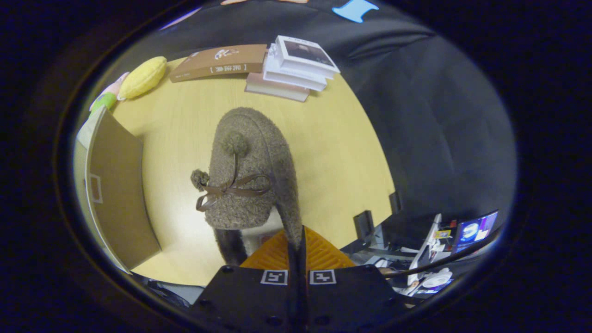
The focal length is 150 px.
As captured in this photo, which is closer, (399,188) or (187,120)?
(187,120)

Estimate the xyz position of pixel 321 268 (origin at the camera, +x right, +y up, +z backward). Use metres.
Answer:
(0.013, -0.068, -0.074)

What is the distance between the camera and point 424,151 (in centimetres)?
64.2

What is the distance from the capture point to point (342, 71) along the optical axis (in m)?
0.739

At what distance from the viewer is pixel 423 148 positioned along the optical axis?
0.643m

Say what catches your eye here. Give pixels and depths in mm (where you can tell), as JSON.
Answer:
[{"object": "yellow table", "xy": [333, 152], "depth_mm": 367}, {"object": "fuzzy brown shoe", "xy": [247, 167]}, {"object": "storage box", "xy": [117, 189]}]

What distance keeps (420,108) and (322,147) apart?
757 mm

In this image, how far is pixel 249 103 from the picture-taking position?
12.41 inches

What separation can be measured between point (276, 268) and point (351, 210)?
29.8cm

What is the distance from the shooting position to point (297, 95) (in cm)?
34.8

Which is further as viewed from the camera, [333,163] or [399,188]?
[399,188]

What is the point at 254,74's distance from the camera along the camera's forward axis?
0.295 metres

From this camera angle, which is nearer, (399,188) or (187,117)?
(187,117)

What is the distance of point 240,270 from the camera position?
0.210 ft

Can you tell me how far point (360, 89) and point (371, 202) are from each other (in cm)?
97.1

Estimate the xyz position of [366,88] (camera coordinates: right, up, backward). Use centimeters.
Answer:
(47.6, 68.2, -84.4)

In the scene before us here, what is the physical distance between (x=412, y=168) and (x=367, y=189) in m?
0.631

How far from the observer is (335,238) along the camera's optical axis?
0.990ft
